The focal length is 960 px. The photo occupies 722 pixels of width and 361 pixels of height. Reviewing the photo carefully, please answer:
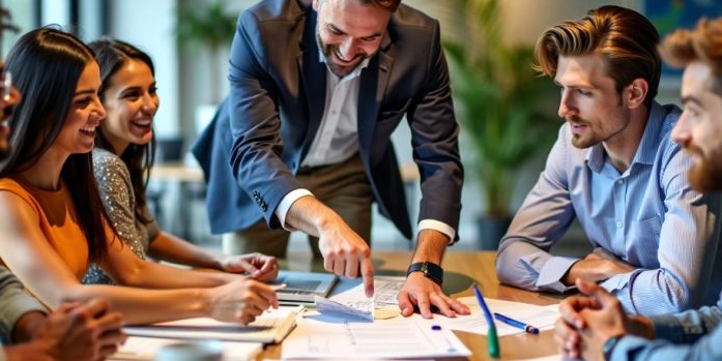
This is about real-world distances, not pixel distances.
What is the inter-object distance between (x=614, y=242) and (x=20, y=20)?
448 centimetres

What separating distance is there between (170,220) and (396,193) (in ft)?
16.3

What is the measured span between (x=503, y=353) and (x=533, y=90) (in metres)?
5.67

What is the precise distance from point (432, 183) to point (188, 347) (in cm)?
127

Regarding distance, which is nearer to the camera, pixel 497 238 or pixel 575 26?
pixel 575 26

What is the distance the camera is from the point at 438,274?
209cm

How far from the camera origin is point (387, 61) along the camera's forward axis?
2.47m

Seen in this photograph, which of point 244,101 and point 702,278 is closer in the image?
point 702,278

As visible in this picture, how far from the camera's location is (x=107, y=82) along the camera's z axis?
8.16 ft

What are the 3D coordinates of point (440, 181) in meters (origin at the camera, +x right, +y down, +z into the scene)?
(0.20, 0.00, 2.41)

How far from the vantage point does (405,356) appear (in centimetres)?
153

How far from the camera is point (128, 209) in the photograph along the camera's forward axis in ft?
7.32

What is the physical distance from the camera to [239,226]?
2732 mm

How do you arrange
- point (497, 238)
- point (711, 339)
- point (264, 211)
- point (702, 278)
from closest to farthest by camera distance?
point (711, 339)
point (702, 278)
point (264, 211)
point (497, 238)

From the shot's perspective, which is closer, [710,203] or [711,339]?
[711,339]

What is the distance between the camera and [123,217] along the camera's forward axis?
2199 millimetres

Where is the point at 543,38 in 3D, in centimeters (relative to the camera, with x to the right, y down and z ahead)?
(41, -32, 215)

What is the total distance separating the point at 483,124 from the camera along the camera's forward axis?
278 inches

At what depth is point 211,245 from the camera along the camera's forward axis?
7244mm

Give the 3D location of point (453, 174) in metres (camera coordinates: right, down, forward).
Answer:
(0.23, -0.02, 2.45)

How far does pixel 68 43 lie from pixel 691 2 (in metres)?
6.40

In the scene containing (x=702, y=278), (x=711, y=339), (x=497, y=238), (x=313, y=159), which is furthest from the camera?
(x=497, y=238)

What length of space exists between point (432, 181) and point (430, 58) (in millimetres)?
333
